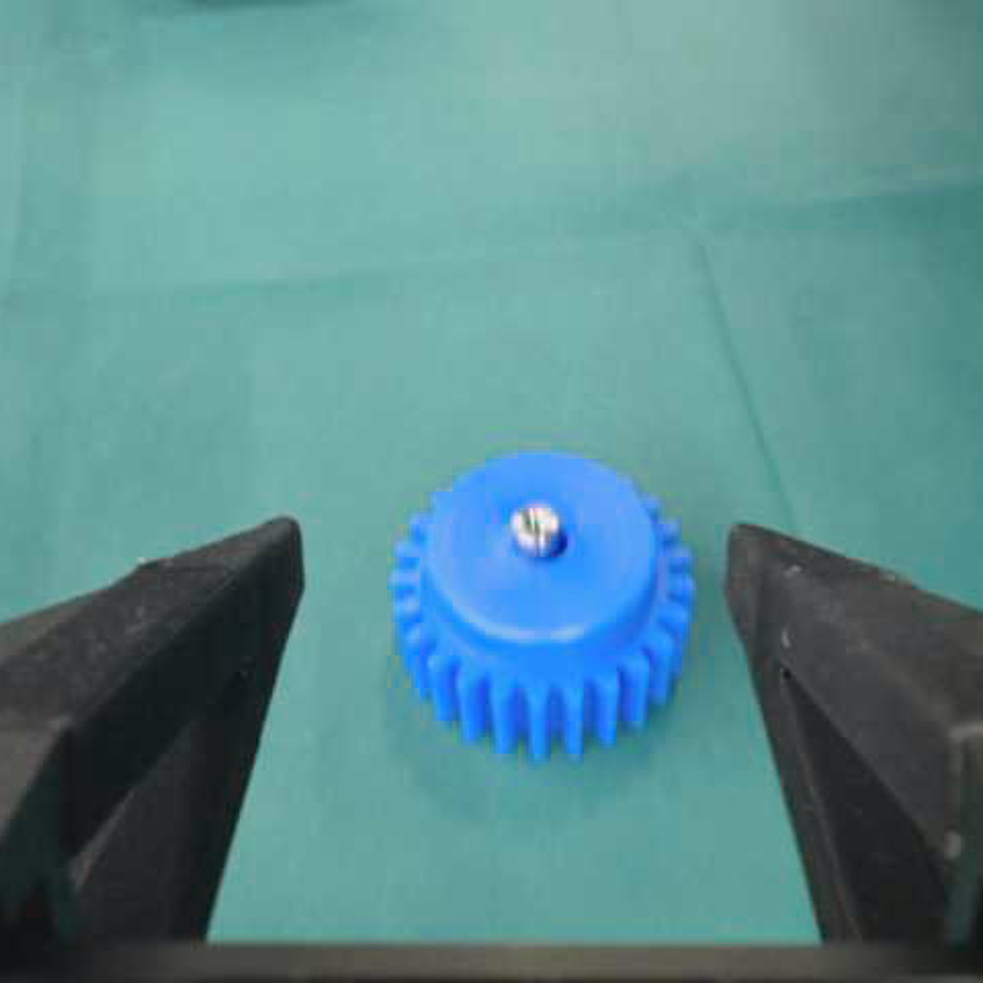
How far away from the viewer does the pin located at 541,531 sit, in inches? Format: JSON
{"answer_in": 13.0}

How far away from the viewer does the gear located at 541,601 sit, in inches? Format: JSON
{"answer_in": 12.8}

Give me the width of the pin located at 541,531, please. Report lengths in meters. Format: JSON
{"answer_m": 0.013}

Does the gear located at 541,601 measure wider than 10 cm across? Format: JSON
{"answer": false}

